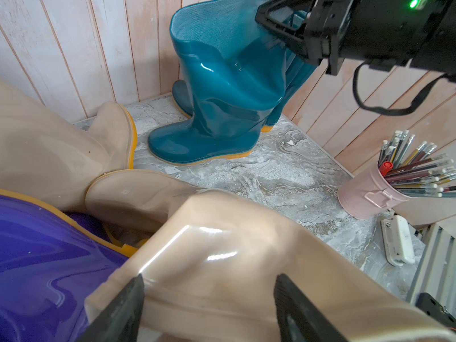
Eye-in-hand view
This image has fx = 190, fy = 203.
### by how far is the beige rain boot at (11, 146) above or below the gripper axis in the wrist cam image
Options: down 2.4 centimeters | up 2.4 centimeters
up 2.4 centimeters

### What's the along-axis gap between the gripper tips and the beige rain boot at (11, 146)?
Options: 12.4 centimeters | 29.8 centimeters | 19.2 centimeters | 46.3 centimeters
12.4 centimeters

### Determine if the beige rain boot at (11, 146) is positioned left of the end effector.
Options: Yes | No
Yes

